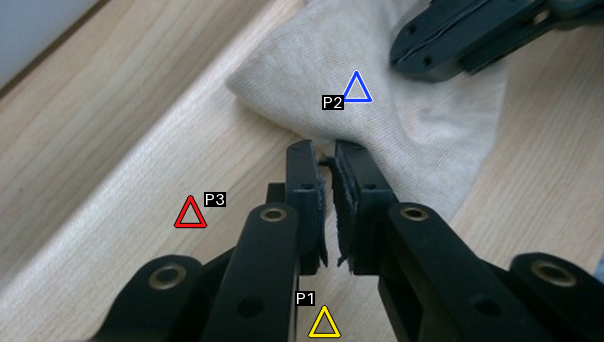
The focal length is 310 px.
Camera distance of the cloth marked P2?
The z-distance from the camera to the cloth marked P2 is 90 mm.
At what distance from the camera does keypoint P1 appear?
The camera is separated from keypoint P1 by 110 mm.
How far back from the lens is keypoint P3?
The camera is separated from keypoint P3 by 109 mm.
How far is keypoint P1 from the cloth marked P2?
Measured in 3D, the distance from keypoint P1 to the cloth marked P2 is 81 mm.
